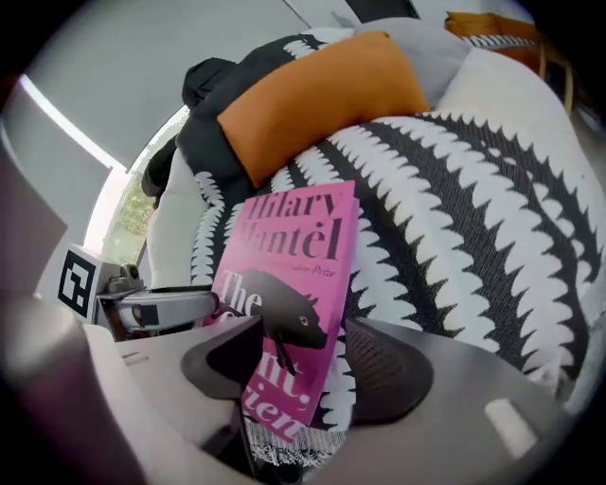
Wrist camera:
<question>how far is it the book at pixel x=289, y=257 to the surface at x=215, y=135
Reply in plain English.</question>
<answer>The book at pixel x=289, y=257 and the surface at x=215, y=135 are 34.9 cm apart.</answer>
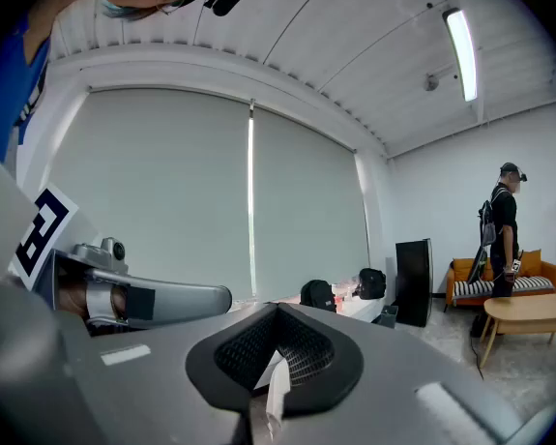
<question>how far is it the surface at x=208, y=183 to the surface at x=285, y=147
Reply in plain English.</question>
<answer>The surface at x=208, y=183 and the surface at x=285, y=147 are 87.7 cm apart.</answer>
